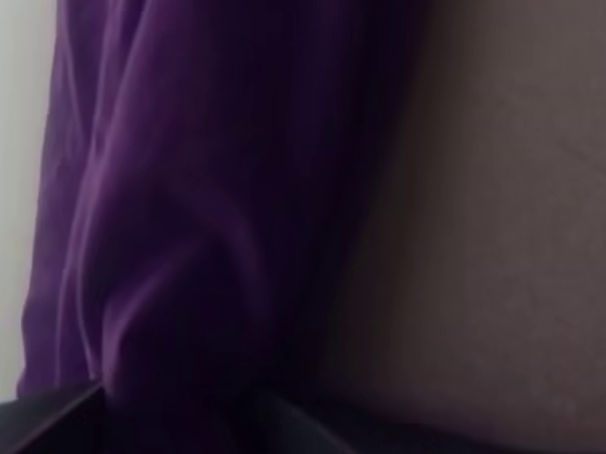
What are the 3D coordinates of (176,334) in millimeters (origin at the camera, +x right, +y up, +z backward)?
(-21, -18, -90)

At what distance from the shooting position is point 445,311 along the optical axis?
74 mm

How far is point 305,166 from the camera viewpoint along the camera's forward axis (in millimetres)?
88

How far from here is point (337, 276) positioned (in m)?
0.088

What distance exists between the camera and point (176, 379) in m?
0.090

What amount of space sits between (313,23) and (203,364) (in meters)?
0.060

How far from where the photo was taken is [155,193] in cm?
9.1

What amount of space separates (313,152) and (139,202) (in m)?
0.031

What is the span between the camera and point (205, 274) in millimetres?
90

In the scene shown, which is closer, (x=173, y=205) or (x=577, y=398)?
(x=577, y=398)

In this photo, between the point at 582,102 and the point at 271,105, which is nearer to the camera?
the point at 582,102

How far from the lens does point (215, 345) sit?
9.1 cm

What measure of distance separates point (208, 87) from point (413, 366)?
2.14 inches

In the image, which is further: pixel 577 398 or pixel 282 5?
pixel 282 5

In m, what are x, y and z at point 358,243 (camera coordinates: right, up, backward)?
(0.009, -0.003, -0.086)

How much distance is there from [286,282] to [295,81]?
0.033 metres

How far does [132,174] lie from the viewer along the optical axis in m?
0.092

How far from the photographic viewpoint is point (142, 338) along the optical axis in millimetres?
89

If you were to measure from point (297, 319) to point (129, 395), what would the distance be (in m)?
0.032

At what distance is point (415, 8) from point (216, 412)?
0.239 ft

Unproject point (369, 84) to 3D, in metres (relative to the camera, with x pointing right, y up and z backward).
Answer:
(0.011, 0.022, -0.083)
